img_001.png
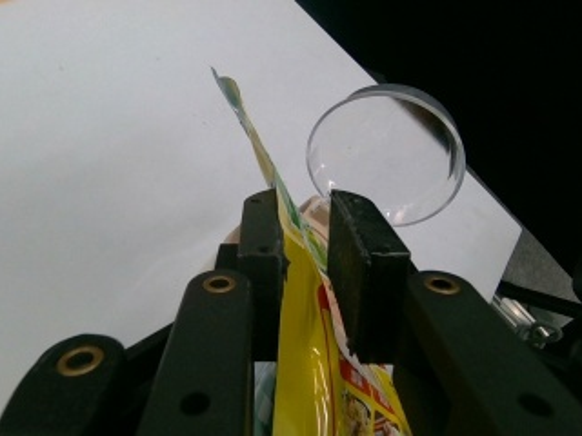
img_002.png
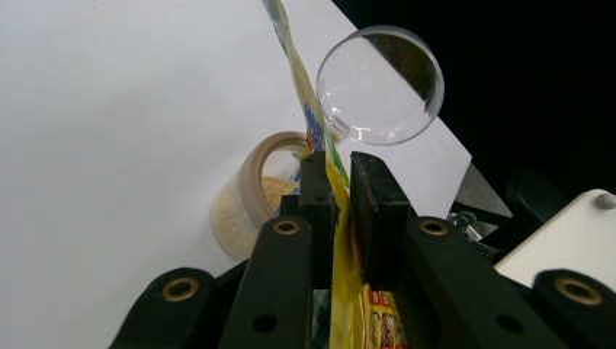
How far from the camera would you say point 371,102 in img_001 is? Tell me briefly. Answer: About 19.2 cm.
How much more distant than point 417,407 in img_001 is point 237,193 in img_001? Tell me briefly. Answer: Close to 26.8 cm.
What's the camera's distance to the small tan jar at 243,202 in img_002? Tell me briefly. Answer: 20.3 cm or so.
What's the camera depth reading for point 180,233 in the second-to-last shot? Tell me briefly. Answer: About 30.2 cm.
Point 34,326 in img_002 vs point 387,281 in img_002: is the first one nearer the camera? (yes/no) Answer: No.
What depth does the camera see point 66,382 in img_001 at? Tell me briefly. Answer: Approximately 5.3 cm.
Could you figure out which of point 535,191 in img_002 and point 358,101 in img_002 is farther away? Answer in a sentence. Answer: Point 535,191 in img_002 is further away.
